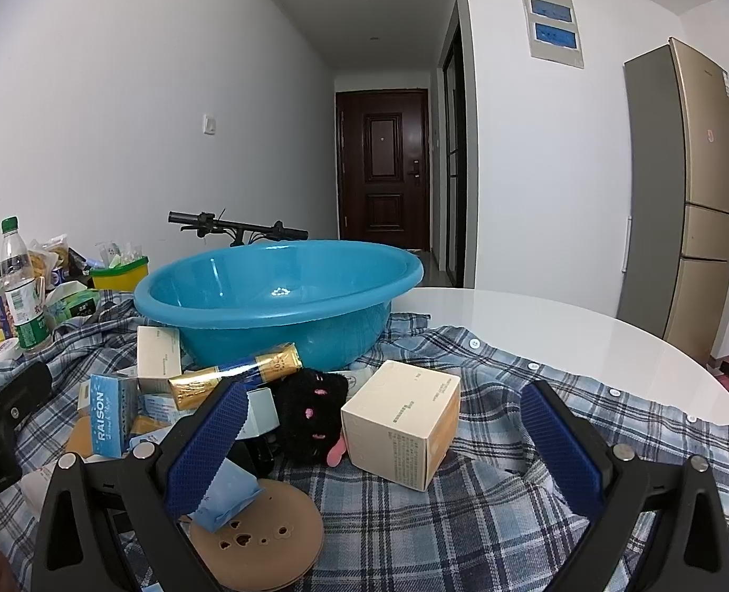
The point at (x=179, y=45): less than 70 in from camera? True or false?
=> true
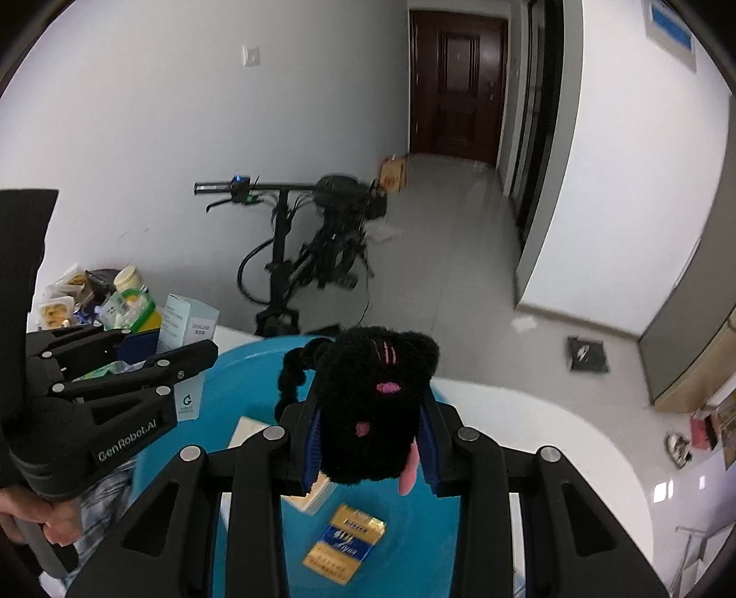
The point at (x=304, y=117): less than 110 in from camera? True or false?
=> true
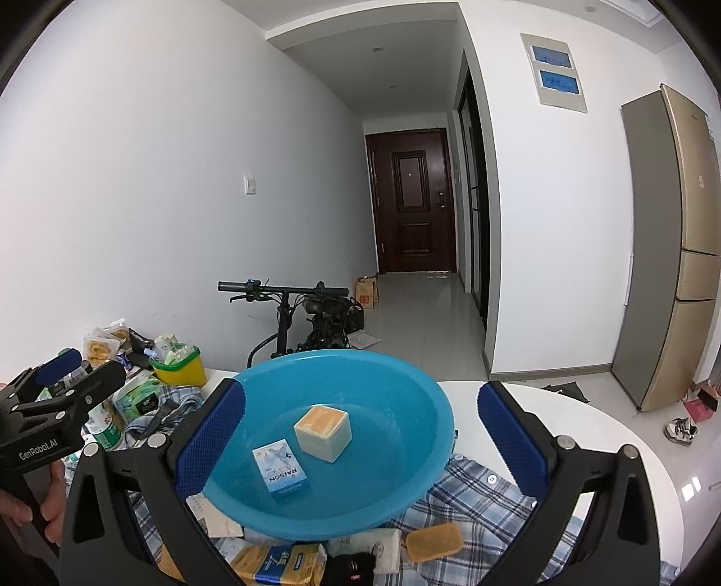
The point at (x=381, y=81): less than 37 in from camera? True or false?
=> false
